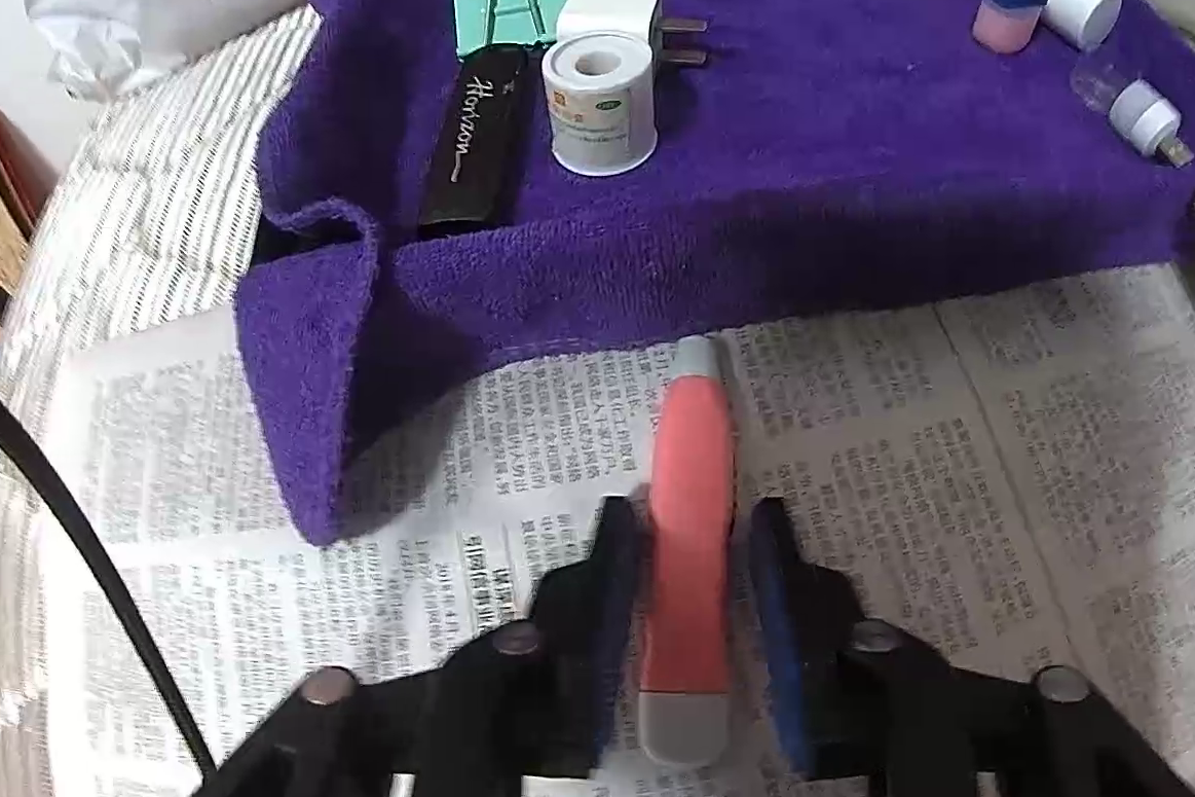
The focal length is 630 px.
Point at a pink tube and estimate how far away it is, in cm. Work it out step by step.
Pixel: (693, 529)
Endpoints: (651, 549), (730, 554)
Size in pixels = sqrt((730 - 651)**2 + (554 - 549)**2) = 79 px
True size ~ 1.5 cm
Depth = focal length * true size / size in pixels = 630 * 1.5 / 79 = 12.0 cm
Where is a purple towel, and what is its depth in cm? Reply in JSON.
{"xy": [806, 138], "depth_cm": 17.7}
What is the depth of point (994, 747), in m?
0.064
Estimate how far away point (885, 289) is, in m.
0.146
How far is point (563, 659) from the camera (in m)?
0.078
